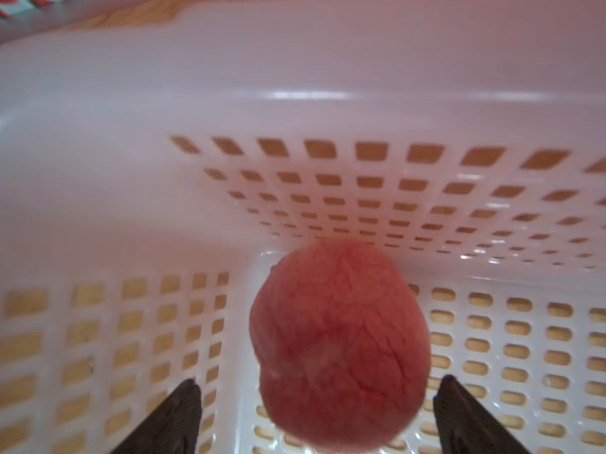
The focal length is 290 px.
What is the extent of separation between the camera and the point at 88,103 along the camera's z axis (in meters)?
0.057

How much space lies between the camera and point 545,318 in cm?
12.1

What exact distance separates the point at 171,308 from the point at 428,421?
0.410 ft

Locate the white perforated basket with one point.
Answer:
(318, 67)

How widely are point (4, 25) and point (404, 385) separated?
12.99 inches

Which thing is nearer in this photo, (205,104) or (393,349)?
(205,104)

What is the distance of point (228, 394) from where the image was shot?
0.153 metres

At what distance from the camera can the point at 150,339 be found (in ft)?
0.363

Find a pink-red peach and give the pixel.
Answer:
(339, 349)

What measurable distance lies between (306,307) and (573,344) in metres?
0.124

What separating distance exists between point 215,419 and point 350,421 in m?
0.099

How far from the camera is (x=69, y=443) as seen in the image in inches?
3.50

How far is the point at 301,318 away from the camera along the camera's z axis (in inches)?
3.34

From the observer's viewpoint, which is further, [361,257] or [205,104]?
[361,257]

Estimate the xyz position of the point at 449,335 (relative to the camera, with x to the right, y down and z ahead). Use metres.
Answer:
(0.069, 0.048, 0.131)

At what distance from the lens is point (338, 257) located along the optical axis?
0.091 meters

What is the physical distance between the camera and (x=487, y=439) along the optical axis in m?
0.067

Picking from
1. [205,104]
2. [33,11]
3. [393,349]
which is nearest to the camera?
[205,104]

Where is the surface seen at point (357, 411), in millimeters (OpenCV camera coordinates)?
(15, 47, 78)
